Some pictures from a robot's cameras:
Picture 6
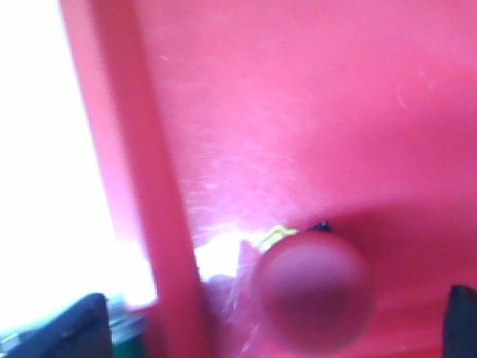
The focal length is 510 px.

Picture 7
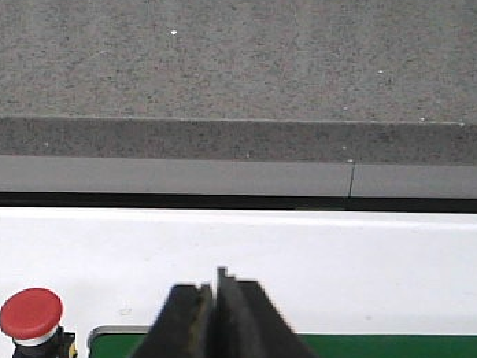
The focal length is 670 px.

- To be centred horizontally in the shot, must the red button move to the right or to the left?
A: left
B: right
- B
